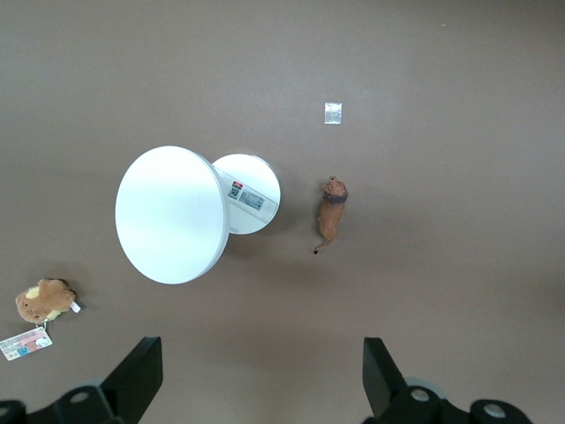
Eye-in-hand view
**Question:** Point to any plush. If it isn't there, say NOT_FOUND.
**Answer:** x=41, y=300

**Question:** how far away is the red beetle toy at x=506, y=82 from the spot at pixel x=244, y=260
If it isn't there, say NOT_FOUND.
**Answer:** NOT_FOUND

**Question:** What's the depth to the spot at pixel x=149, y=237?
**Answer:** 11.4 inches

